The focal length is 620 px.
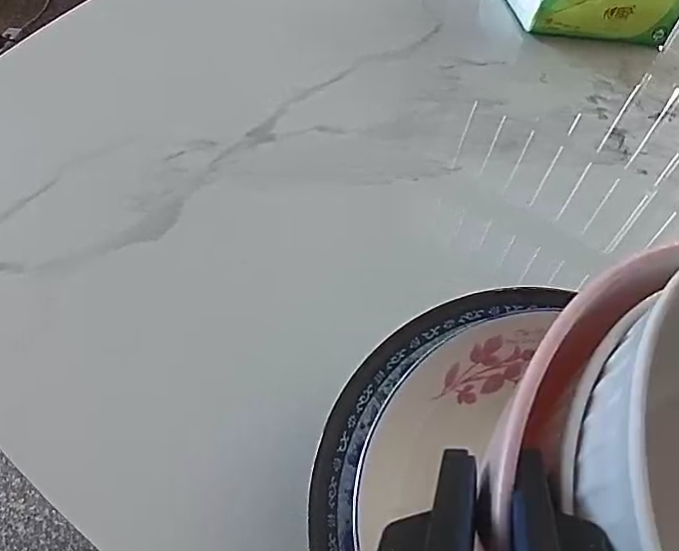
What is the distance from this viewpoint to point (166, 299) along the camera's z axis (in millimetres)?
270

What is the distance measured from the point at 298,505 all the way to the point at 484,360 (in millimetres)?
92

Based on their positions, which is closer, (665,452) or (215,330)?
(665,452)

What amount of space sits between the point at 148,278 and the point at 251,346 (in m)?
0.061

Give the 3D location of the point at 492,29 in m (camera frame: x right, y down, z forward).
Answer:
(0.103, -0.181, 0.411)

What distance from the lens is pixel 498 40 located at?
40.4cm

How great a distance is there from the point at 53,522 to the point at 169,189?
786 mm

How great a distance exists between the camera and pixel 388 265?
0.950 ft

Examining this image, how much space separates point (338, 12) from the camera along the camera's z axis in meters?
0.402

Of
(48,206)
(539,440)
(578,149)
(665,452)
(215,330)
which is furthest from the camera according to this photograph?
(578,149)

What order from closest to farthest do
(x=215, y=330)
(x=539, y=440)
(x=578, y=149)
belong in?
(x=539, y=440) < (x=215, y=330) < (x=578, y=149)

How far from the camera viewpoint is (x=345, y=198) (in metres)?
0.310

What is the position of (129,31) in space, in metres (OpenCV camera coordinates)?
(-0.150, -0.161, 0.375)

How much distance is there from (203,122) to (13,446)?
196mm

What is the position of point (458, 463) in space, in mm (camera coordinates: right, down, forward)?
(21, 35, 109)

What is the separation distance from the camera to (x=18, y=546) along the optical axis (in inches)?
32.18

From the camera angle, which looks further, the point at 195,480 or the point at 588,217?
the point at 588,217

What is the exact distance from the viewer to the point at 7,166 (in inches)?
12.03

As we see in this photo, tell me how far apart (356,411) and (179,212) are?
143 mm

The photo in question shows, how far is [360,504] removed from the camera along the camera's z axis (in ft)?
0.632

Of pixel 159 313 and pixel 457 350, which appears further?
pixel 159 313

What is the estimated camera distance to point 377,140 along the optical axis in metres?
0.335

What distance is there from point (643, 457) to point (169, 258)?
0.783ft
